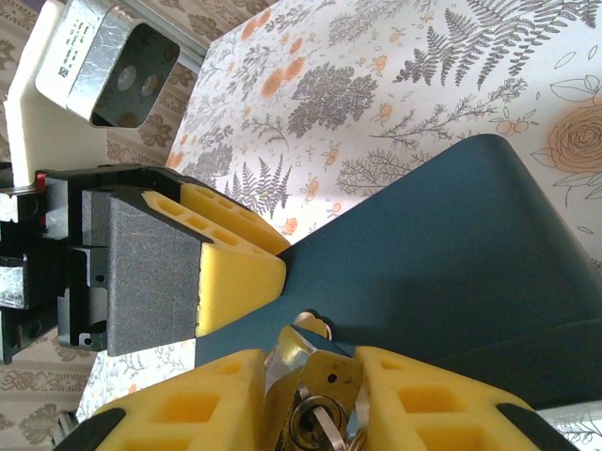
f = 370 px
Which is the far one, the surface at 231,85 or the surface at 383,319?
the surface at 231,85
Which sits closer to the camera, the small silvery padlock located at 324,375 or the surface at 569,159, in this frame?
the small silvery padlock located at 324,375
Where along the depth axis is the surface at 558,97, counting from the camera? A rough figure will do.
9 in
